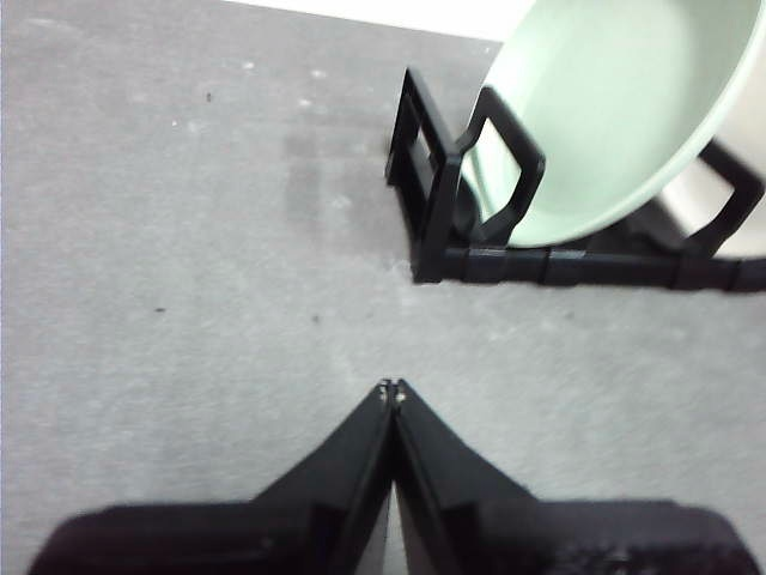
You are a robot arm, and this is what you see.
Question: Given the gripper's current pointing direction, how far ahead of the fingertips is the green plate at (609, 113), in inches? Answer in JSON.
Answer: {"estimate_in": 8.5}

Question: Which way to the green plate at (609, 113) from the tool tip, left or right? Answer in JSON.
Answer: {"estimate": "right"}

